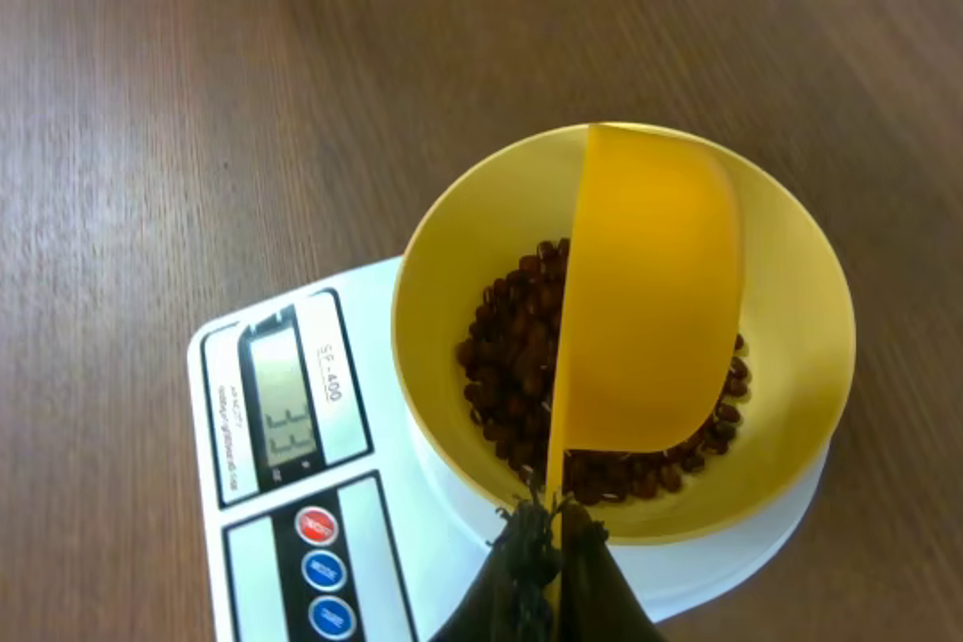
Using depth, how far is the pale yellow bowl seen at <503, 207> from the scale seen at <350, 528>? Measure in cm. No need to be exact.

12 cm

